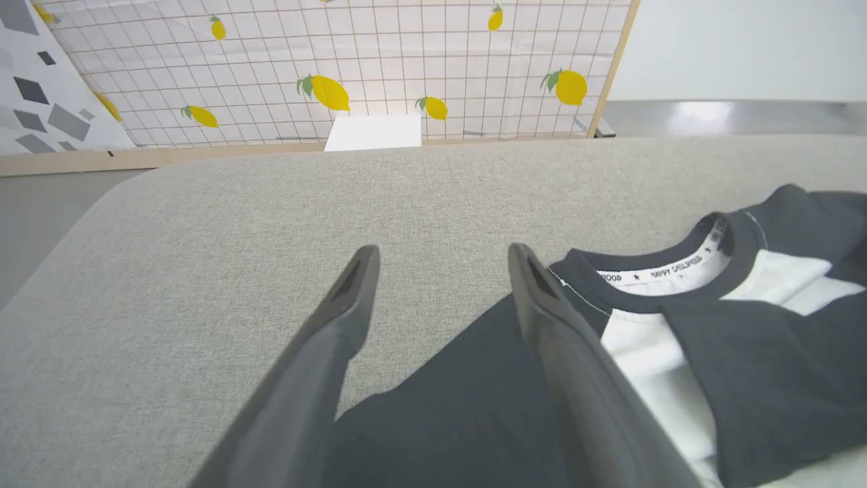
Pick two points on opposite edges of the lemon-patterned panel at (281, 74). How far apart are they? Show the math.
Real span ≈ 125.6 cm
Opposite edges: (80, 74), (610, 74)
Apparent span = 610 - 80 = 530 px
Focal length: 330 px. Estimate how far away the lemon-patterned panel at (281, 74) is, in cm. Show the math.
Distance = focal length * real span / apparent span = 330 * 125.6 / 530 = 78.2 cm
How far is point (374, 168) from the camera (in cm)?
35.2
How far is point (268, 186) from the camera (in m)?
0.335
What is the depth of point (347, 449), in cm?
16.7
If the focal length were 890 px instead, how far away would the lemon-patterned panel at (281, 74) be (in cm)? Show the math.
Distance = focal length * real span / apparent span = 890 * 125.6 / 530 = 210.9 cm
